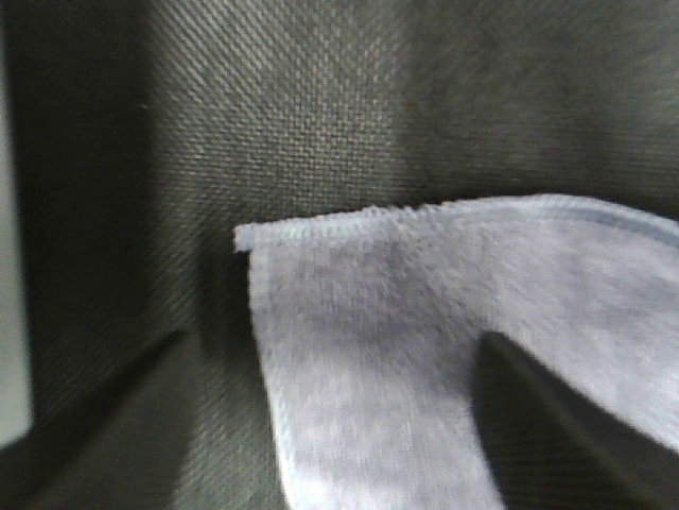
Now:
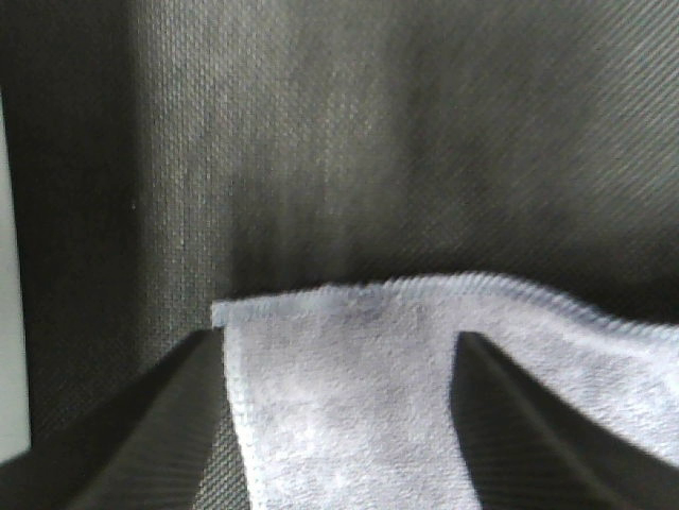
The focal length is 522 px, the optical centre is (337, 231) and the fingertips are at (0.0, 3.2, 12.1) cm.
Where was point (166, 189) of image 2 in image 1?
[183, 87]
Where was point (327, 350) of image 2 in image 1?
[371, 282]
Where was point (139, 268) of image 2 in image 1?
[150, 181]
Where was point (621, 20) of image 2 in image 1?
out of view
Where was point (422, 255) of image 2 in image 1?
[491, 171]
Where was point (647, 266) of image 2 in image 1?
out of view
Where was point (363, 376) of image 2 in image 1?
[412, 314]
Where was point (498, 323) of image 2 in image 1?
[581, 254]
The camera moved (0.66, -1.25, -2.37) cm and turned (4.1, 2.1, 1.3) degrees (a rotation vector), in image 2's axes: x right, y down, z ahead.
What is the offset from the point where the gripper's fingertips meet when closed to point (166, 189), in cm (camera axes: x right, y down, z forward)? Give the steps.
In image 1: (183, 87)
Lens distortion: small
With the camera's turn undone = (183, 87) rotated by (-4.1, -2.1, -1.3) degrees = (162, 129)
Parallax in y = 129 - 189 = -60 px
Pixels from centre = 129 - 231 = -102 px
Depth = (focal length * move down - pixels from centre * move ahead) / parallax = (522 * (-1.25) - (-102) * (-2.37)) / (-60) = (-652.5 - 241.74) / (-60) = -894.24 / (-60) = 14.9 cm
Right of the camera = (x - centre x) * depth / focal length = (166 - 337) * 14.9 / 522 = -4.9 cm
Down from the camera = (y - centre y) * depth / focal length = (189 - 231) * 14.9 / 522 = -1.2 cm
From the fingertips = (right, down, depth) - fingertips = (-4.9, -1.2, 14.9) - (0.0, 3.2, 12.1) = (-4.9, -4.4, 2.8) cm
Between the fingers? no
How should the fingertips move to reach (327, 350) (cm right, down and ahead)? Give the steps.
In image 1: (371, 282)
Lens distortion: small
With the camera's turn undone = (371, 282) rotated by (-4.1, -2.1, -1.3) degrees = (354, 319)
Parallax in y = 319 - 350 = -31 px
Pixels from centre = 319 - 231 = 88 px
Depth = (focal length * move down - pixels from centre * move ahead) / parallax = (522 * (-1.25) - 88 * (-2.37)) / (-31) = (-652.5 - (-208.56)) / (-31) = -443.94 / (-31) = 14.3 cm
Right of the camera = (x - centre x) * depth / focal length = (327 - 337) * 14.3 / 522 = -0.3 cm
Down from the camera = (y - centre y) * depth / focal length = (350 - 231) * 14.3 / 522 = 3.3 cm
From the fingertips = (right, down, depth) - fingertips = (-0.3, 3.3, 14.3) - (0.0, 3.2, 12.1) = (-0.3, 0.1, 2.2) cm
Between the fingers? no
